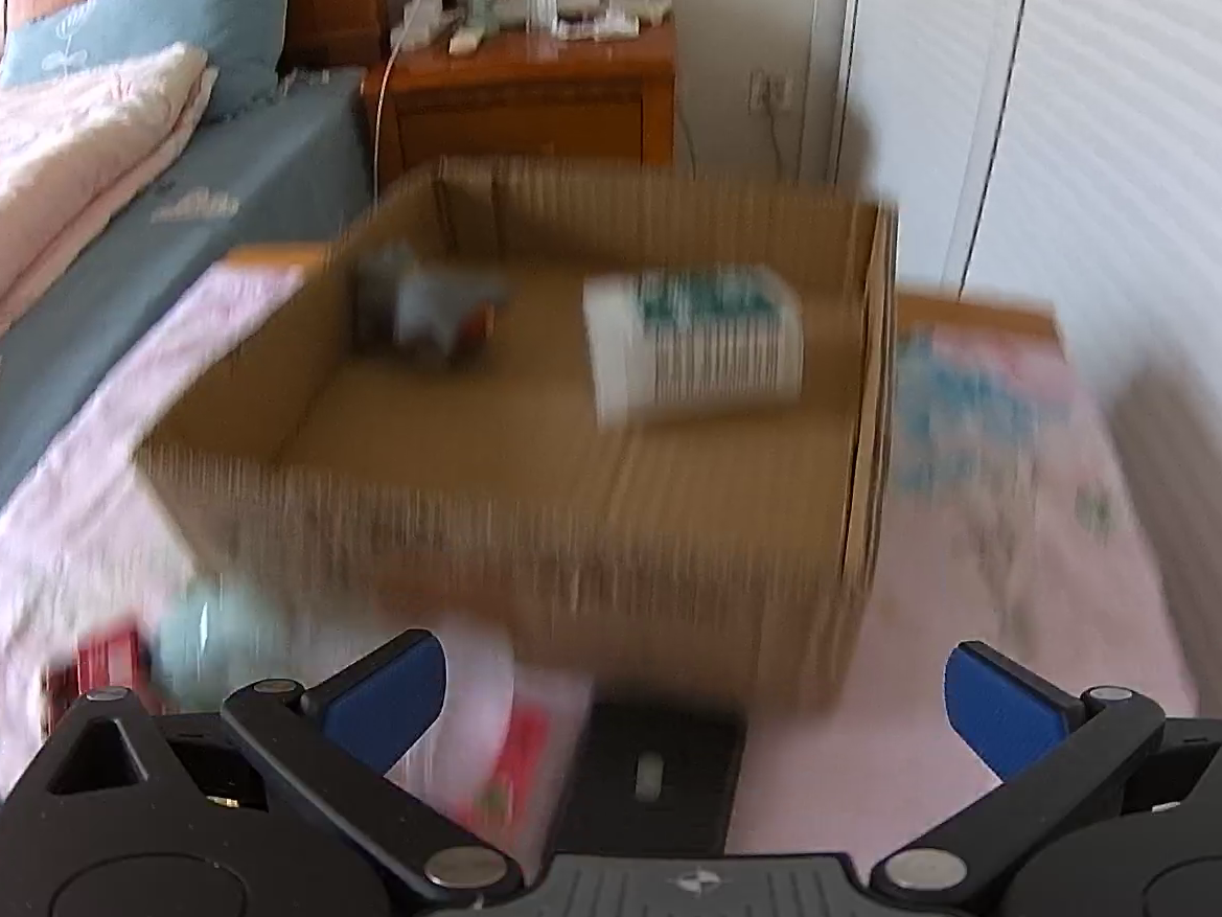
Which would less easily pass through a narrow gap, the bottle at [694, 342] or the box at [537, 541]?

the box

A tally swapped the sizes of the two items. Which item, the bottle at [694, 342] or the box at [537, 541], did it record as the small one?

the box

